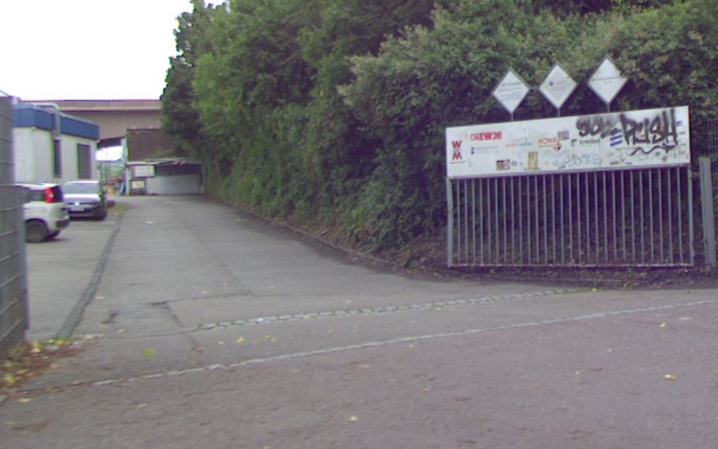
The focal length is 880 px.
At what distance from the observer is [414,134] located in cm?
1761

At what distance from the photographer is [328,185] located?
75.5 feet

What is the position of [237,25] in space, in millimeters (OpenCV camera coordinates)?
(-3792, -6077, 28345)

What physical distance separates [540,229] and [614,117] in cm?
253

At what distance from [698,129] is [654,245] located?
74.2 inches

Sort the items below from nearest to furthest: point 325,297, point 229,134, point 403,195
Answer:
1. point 325,297
2. point 403,195
3. point 229,134

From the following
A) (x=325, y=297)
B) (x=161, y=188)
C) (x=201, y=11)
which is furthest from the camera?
(x=161, y=188)

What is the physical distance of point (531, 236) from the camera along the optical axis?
14845 mm

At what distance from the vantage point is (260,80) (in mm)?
27599

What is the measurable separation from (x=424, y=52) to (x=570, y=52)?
9.10 feet

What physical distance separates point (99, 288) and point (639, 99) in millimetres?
9345

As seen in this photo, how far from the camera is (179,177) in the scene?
6805 cm

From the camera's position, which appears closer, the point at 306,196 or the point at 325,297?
the point at 325,297

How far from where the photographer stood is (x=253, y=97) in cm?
2827

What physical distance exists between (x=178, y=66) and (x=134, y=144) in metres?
28.6

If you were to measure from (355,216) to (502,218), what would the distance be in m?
4.88

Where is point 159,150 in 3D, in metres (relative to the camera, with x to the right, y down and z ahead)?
(-16.72, -6.20, 78.74)

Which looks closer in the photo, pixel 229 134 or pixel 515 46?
pixel 515 46

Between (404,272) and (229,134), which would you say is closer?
(404,272)

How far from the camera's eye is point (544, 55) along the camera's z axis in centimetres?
1587

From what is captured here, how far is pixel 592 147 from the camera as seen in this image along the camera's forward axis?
1372 cm

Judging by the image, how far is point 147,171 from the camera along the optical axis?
7311 cm

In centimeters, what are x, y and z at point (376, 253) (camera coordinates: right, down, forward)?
(39, 55, 1794)
